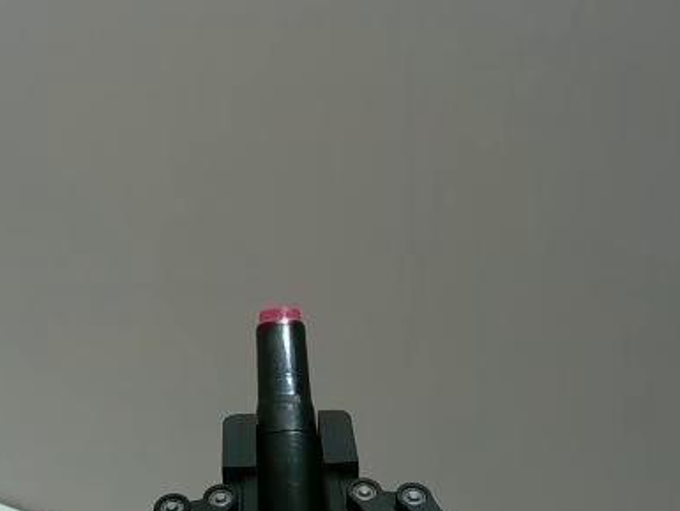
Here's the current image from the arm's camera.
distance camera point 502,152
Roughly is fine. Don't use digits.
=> twenty-nine centimetres
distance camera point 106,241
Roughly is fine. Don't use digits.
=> thirty-four centimetres
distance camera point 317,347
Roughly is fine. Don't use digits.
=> thirty-three centimetres
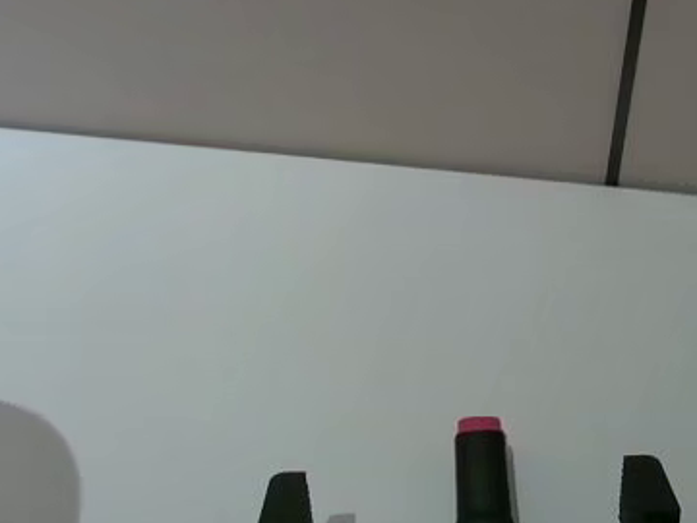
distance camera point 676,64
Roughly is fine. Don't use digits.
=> twenty-four centimetres
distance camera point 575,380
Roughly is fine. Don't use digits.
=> twenty-four centimetres
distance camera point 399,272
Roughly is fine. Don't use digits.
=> twenty-seven centimetres
